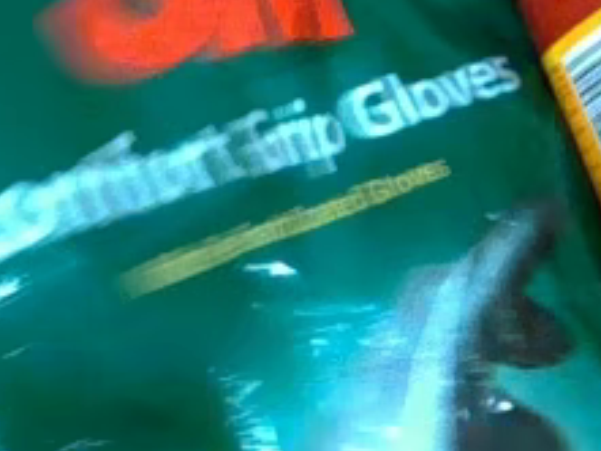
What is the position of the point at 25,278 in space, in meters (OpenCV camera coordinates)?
(-0.045, 0.009, 0.145)

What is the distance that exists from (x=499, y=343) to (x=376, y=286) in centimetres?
2.7

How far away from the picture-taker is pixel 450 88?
0.562 feet

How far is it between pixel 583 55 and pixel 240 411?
9.2cm

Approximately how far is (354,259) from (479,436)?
0.131ft

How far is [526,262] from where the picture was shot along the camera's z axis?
17.0cm

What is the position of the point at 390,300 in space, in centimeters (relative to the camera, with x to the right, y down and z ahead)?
(1.6, 1.4, 15.8)

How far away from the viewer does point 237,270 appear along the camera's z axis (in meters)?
0.152

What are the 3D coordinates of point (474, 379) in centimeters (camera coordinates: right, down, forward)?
(3.2, 2.8, 16.2)

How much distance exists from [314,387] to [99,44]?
7.1 centimetres

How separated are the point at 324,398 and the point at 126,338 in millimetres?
35

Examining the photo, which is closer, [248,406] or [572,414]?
[248,406]

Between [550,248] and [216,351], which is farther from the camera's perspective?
[550,248]

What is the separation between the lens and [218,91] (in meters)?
0.160

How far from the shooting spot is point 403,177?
0.164 metres

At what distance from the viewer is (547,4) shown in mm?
174

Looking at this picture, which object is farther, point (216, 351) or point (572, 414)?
point (572, 414)

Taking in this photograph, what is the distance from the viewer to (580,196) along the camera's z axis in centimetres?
17.8

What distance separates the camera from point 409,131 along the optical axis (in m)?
0.166

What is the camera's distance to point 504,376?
6.49 inches
